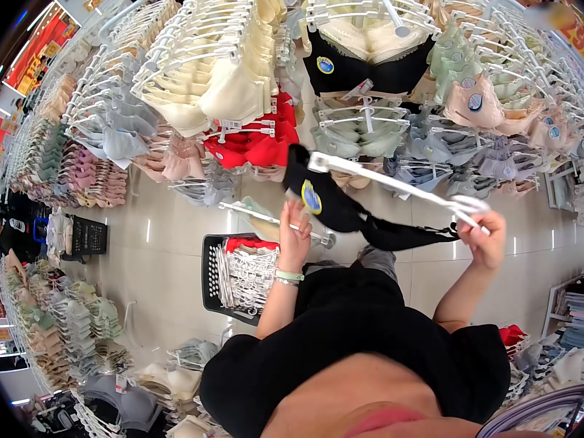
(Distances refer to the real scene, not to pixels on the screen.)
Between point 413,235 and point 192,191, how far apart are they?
1.113 meters

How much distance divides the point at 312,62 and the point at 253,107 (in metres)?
0.172

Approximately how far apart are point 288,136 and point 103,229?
6.448 feet

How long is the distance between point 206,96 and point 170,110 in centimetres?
10.2

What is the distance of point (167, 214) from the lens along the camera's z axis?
1635mm

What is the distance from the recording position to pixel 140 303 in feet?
5.096

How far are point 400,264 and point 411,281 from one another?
0.502 ft

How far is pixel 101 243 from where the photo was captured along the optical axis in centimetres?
152.5

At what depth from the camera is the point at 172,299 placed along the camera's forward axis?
1616mm

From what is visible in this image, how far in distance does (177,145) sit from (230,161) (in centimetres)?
24.4

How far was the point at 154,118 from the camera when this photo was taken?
1.924 feet

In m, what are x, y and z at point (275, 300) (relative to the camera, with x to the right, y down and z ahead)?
(-0.036, 0.170, 0.446)

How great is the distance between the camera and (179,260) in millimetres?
1601

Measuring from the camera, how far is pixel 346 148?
69.0cm

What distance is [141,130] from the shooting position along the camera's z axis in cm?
54.0

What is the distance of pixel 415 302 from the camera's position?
1290mm

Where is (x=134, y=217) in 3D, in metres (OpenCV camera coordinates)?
(-1.377, -0.009, 1.603)

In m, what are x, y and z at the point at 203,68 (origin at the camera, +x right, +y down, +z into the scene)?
(-0.232, -0.381, 0.448)
